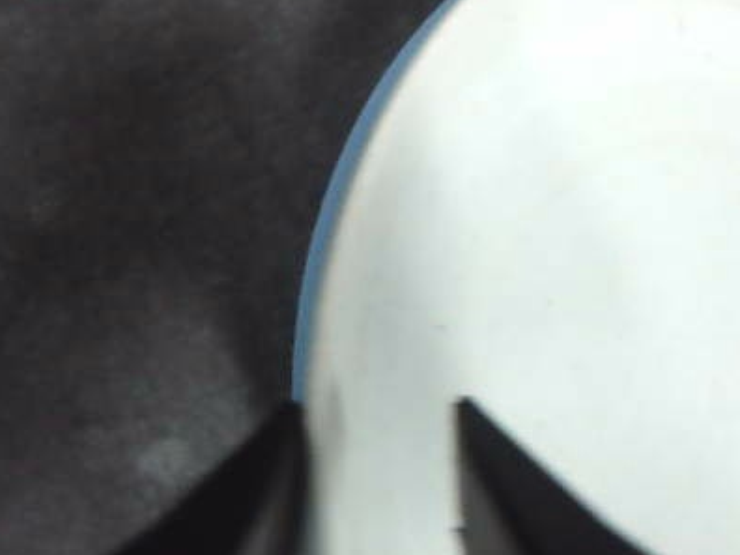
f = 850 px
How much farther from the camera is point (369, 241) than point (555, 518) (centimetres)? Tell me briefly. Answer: 6.2 centimeters behind.
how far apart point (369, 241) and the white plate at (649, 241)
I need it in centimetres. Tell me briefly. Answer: I get 7.0 centimeters.
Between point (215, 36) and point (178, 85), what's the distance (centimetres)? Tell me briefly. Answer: Roughly 1.3 centimeters.
